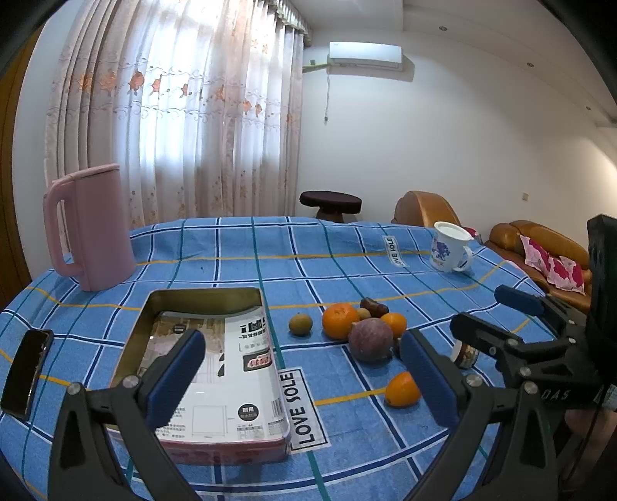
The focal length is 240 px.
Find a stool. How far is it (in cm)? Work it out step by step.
Position in the image: (332, 204)
Edge pixels: (299, 201), (359, 211)
Span in the image = √((359 − 299)² + (211 − 201)²) = 61 px
Real span ≈ 57.6 cm
Distance from the camera = focal length × real span ÷ span in the image = 240 × 57.6 ÷ 61 = 226.6 cm
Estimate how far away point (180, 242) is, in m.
0.445
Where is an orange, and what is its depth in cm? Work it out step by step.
Position in the image: (337, 320)
Edge pixels: (328, 336), (349, 304)
Span in the image = √((349 − 328)² + (336 − 304)²) = 38 px
Real span ≈ 4.7 cm
Distance from the camera = focal length × real span ÷ span in the image = 240 × 4.7 ÷ 38 = 29.7 cm
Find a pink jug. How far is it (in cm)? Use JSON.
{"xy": [103, 259], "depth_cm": 30.5}
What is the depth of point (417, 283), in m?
0.424
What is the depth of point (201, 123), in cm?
116.0
